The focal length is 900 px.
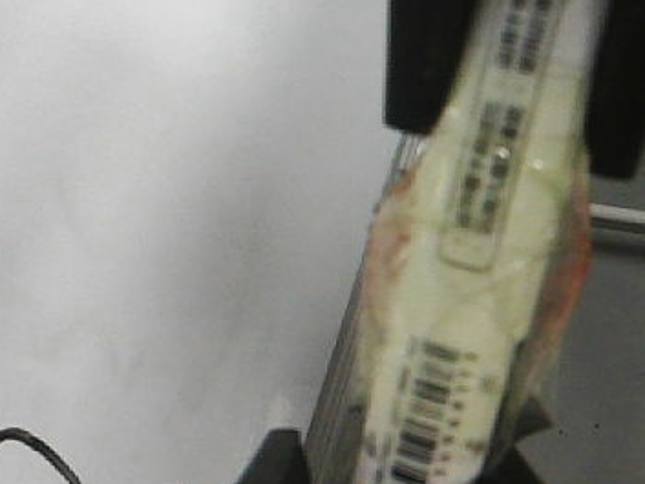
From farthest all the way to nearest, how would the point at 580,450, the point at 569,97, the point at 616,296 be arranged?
the point at 616,296 → the point at 580,450 → the point at 569,97

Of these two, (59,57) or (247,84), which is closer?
(59,57)

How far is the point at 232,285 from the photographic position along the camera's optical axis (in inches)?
10.88

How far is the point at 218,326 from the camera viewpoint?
27.1 cm

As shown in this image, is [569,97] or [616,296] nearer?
[569,97]

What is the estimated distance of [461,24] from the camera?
8.9cm

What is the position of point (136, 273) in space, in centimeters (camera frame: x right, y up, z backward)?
(-5.1, -0.9, -25.4)

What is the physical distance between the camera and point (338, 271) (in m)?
0.308

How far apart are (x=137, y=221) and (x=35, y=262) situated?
3.2 cm

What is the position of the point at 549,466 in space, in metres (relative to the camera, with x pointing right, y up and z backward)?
(0.282, -0.280, -1.108)

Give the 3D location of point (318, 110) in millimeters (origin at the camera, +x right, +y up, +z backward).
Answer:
(-1, 45, -308)

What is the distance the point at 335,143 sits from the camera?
0.312 meters

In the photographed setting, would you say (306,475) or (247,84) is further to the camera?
(247,84)

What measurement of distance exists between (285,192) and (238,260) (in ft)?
0.099

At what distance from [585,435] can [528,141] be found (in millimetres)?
1107

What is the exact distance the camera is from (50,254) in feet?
0.779

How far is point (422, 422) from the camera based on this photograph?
94 millimetres

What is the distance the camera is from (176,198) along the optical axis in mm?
265

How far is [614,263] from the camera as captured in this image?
1213 millimetres

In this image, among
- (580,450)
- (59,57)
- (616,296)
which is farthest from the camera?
(616,296)

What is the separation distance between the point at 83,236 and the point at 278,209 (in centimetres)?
6.9

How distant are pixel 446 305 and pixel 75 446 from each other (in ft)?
0.560
